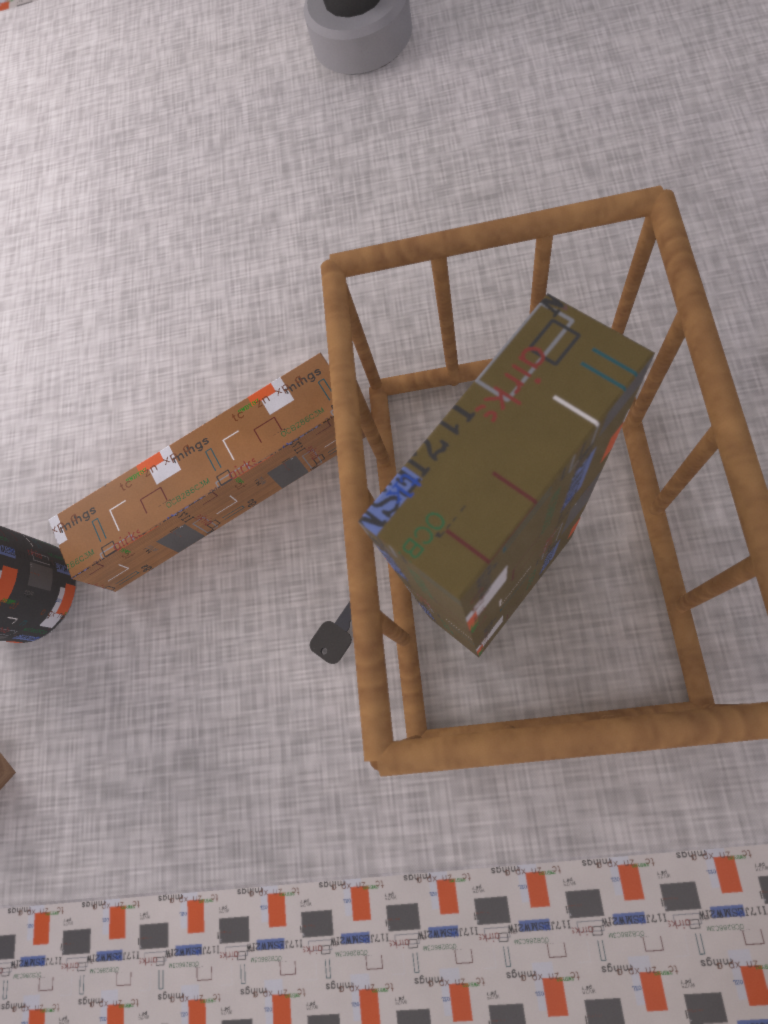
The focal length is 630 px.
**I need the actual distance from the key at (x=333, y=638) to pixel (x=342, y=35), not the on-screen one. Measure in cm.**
44.4

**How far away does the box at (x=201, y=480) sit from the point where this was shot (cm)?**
36.5

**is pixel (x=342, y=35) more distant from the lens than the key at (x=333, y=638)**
yep

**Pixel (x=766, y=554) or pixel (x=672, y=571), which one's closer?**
pixel (x=766, y=554)

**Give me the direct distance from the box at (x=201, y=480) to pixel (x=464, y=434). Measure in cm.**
22.9

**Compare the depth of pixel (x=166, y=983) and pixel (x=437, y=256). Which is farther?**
pixel (x=166, y=983)

